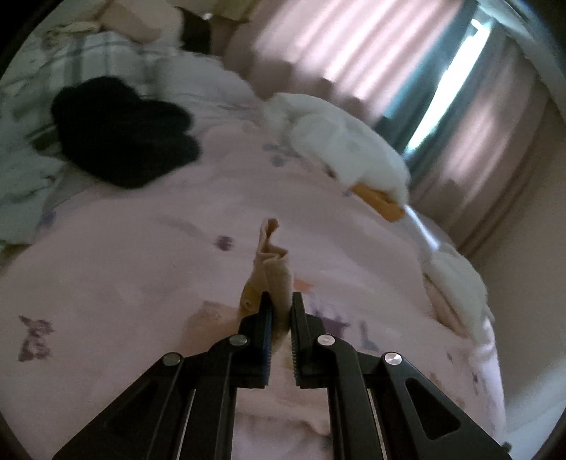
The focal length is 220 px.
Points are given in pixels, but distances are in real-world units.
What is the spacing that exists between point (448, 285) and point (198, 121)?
764 millimetres

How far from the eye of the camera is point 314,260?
14.71 inches

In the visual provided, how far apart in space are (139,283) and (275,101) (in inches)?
19.93

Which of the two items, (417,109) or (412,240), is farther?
(417,109)

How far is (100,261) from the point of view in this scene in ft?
0.57

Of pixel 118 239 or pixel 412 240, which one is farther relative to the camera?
pixel 412 240

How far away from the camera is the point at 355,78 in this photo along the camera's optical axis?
898mm

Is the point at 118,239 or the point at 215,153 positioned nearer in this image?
the point at 118,239

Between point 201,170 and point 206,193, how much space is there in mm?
84

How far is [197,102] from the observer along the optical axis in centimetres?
47.4

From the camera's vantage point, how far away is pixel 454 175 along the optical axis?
100.9 centimetres

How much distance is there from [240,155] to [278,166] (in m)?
0.09

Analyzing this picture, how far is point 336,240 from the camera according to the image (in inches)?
17.71

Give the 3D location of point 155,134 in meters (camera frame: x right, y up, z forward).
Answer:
(-0.209, 0.177, 0.280)

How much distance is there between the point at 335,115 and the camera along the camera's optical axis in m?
0.48

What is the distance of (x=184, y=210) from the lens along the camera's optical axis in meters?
0.30

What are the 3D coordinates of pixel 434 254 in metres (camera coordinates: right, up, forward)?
(0.426, -0.030, 0.524)
